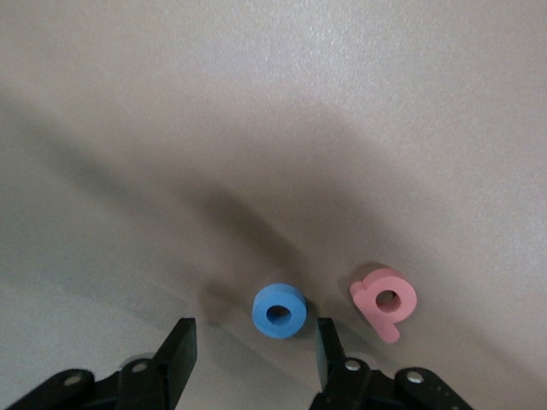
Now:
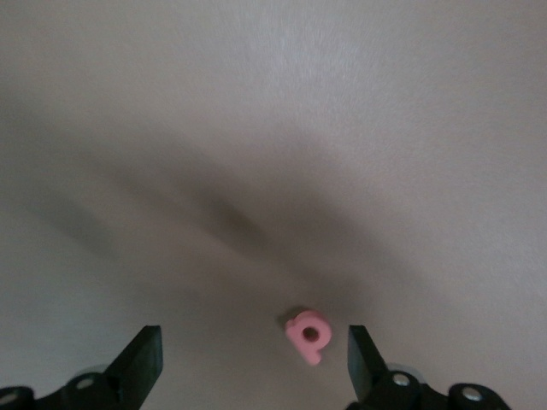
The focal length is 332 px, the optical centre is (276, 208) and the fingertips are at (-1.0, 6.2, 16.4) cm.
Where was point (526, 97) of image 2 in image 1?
out of view
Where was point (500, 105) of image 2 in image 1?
out of view
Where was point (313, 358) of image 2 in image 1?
[392, 334]
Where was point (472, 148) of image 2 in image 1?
out of view
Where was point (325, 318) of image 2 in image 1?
[406, 277]
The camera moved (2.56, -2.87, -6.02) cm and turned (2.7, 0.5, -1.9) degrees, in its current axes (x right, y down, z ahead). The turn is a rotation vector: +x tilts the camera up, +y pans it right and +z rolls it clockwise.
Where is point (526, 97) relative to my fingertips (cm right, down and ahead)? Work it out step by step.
Match in image 1: out of view, so can't triangulate
Estimated depth: about 17.3 cm
Right of the camera: about 13.2 cm
Down from the camera: about -5.9 cm
Offset = (right, down, depth) - fingertips = (13.2, -5.9, 17.3) - (-1.0, 6.2, 16.4) = (14.2, -12.1, 0.9) cm
Between the fingers? no
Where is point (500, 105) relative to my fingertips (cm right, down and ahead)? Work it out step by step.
Match in image 1: out of view, so can't triangulate
Estimated depth: about 17.5 cm
Right of the camera: about 12.0 cm
Down from the camera: about -5.5 cm
Offset = (right, down, depth) - fingertips = (12.0, -5.5, 17.5) - (-1.0, 6.2, 16.4) = (13.0, -11.7, 1.1) cm
Between the fingers? no
